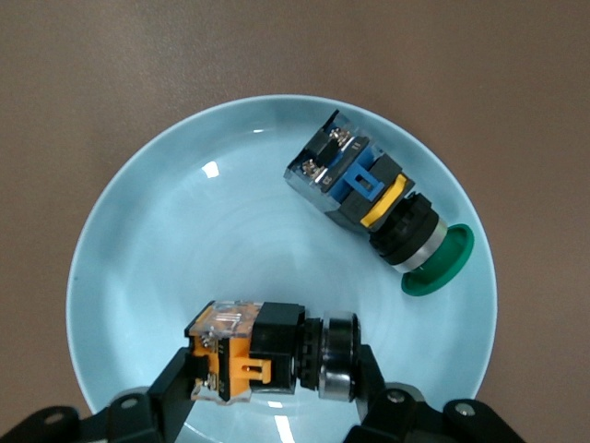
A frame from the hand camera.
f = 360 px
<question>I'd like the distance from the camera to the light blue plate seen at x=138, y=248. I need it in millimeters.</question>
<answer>Approximately 164 millimeters</answer>
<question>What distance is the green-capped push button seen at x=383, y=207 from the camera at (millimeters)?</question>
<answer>Approximately 133 millimeters</answer>
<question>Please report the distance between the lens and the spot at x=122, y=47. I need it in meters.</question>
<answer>Approximately 0.161 meters</answer>
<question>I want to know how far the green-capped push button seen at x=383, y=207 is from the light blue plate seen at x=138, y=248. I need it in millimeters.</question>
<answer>Approximately 111 millimeters</answer>
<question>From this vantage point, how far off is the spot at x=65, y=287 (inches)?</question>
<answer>Approximately 6.5 inches</answer>
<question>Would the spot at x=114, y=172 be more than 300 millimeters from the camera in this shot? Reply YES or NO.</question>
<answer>NO</answer>
